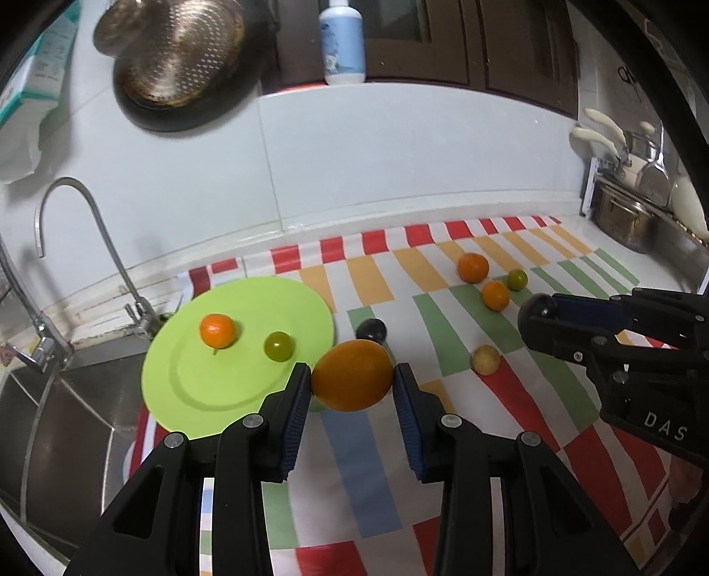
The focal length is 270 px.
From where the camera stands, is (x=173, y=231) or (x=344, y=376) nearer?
(x=344, y=376)

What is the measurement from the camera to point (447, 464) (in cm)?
6.2

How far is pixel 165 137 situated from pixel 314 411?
1.274 ft

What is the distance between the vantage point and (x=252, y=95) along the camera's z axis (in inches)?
10.26

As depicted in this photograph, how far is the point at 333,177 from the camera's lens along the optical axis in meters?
0.36

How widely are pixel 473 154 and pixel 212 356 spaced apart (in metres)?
0.49

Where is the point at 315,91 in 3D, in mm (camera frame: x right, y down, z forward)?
(-48, -277, 278)

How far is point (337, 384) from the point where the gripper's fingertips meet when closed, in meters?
0.02

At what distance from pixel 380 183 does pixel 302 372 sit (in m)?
0.35

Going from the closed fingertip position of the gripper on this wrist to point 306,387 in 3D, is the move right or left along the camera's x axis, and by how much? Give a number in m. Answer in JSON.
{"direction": "left", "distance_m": 0.018}

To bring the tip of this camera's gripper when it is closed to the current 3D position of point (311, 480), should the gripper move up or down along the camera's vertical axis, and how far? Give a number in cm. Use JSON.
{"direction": "down", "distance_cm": 9.5}

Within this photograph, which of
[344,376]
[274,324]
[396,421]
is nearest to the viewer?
[344,376]

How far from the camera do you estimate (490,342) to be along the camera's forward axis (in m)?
0.25

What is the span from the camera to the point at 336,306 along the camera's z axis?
31.5 centimetres

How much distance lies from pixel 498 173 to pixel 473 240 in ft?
0.51

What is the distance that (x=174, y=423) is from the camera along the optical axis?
184 millimetres

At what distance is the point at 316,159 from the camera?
34.1 centimetres

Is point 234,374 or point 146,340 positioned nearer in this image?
point 234,374

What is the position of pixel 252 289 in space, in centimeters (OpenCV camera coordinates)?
(-12.6, -1.5, 33.0)

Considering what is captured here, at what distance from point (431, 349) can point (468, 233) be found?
0.879 feet

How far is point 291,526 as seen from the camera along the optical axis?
13.7cm

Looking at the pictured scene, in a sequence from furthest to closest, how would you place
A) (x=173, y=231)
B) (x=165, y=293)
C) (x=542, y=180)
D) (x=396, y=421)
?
(x=542, y=180)
(x=165, y=293)
(x=173, y=231)
(x=396, y=421)

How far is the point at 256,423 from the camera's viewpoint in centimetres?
7.2

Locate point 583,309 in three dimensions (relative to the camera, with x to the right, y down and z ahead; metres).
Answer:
(0.138, 0.005, 0.118)

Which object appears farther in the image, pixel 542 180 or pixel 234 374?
pixel 542 180

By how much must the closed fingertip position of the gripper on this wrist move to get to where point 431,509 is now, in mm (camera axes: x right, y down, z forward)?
(55, 107, 9)

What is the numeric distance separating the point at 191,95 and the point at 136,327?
30.3 cm
